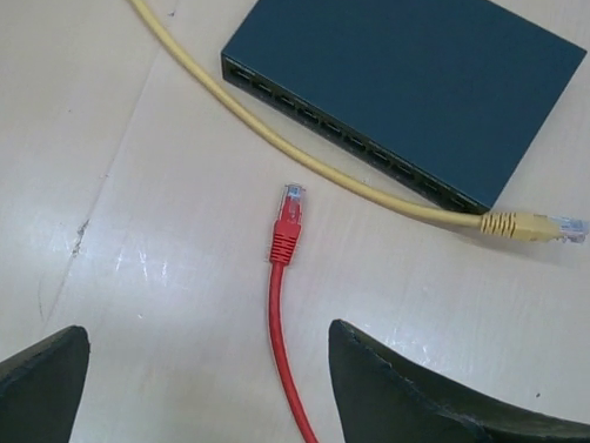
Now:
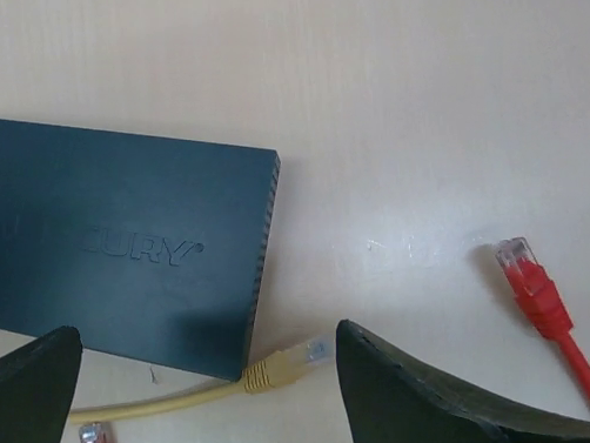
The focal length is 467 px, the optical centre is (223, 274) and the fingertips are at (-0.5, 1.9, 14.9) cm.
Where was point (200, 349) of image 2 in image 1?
[462, 174]
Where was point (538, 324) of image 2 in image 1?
out of view
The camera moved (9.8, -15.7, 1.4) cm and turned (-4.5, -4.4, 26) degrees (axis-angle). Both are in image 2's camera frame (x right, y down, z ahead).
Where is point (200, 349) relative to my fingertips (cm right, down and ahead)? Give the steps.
Same point in image 1: (462, 174)
Lens distortion: small
With the camera's turn undone = (462, 174) rotated by (4.5, 4.4, -26) degrees = (433, 21)
Shift in y = 21 - 349 = -328 px
Pixels from centre = 21 - 274 = -253 px
Depth = (focal length * move down - pixels from centre * move ahead) / shift = (467 * (-15.7) - (-253) * 1.4) / (-328) = (-7331.9 - (-354.2)) / (-328) = -6977.7 / (-328) = 21.3 cm
Right of the camera = (x - centre x) * depth / focal length = (200 - 223) * 21.3 / 467 = -1.0 cm
Down from the camera = (y - centre y) * depth / focal length = (349 - 274) * 21.3 / 467 = 3.4 cm
From the fingertips = (right, down, depth) - fingertips = (-1.0, 3.4, 21.3) - (-0.5, 1.9, 14.9) = (-0.5, 1.5, 6.4) cm
Would closing now pinch that exact spot? no
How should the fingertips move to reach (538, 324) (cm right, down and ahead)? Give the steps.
Same point in image 1: out of view, so can't triangulate
Depth: about 19.6 cm
Right of the camera: about 13.5 cm
Down from the camera: about 2.1 cm
From the fingertips = (right, down, depth) - fingertips = (13.5, 2.1, 19.6) - (-0.5, 1.9, 14.9) = (14.0, 0.2, 4.7) cm
Would closing now pinch that exact spot? no
